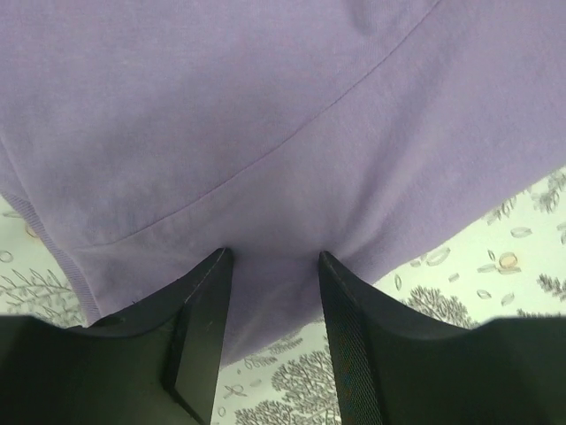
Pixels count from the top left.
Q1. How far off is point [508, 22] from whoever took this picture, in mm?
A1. 117 mm.

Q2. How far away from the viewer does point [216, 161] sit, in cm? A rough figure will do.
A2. 14 cm.

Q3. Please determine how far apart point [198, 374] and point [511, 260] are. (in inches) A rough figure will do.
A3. 6 in.

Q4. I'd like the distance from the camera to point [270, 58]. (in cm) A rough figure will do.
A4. 12 cm.

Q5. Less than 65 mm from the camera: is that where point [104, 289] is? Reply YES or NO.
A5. NO.

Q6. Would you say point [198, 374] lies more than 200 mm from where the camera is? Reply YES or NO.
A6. NO.

